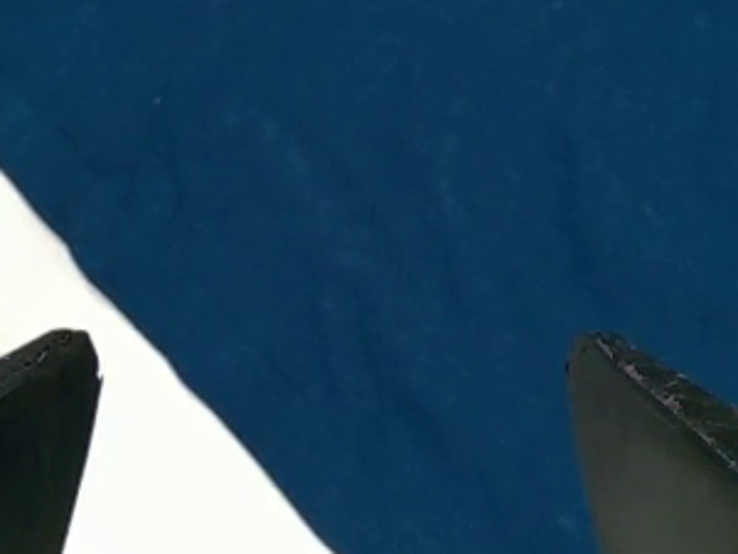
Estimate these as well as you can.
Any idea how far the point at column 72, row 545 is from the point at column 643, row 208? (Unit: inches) Roughly 8.6 inches
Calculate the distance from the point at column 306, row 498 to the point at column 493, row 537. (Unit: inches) Roughly 2.4 inches
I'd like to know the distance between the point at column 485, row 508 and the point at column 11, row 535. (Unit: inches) Roughly 7.6 inches
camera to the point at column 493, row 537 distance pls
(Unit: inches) Roughly 11.3 inches
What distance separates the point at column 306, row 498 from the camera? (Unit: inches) Roughly 12.0 inches
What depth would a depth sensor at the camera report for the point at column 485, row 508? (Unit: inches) Roughly 11.4 inches
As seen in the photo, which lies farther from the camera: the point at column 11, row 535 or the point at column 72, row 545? The point at column 72, row 545
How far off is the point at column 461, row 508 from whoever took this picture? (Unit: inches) Roughly 11.5 inches
